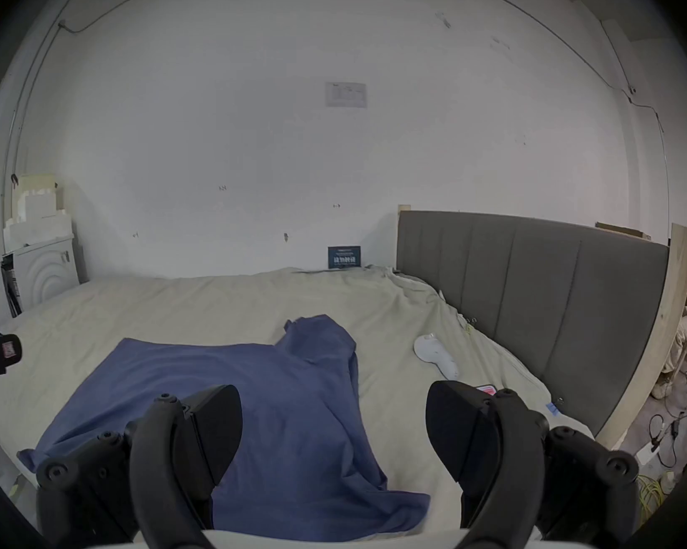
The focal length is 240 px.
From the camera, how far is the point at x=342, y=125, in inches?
About 43.3 in.
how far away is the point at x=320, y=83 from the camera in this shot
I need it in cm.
It's roughly 101.6 cm from the lens.
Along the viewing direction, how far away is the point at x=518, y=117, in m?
The camera is 1.157 m from the point at x=518, y=117.
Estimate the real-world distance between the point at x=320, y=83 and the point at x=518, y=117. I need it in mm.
Looks like 1394 mm.
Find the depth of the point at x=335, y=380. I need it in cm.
The depth is 38.9 cm.
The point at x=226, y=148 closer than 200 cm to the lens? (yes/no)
yes
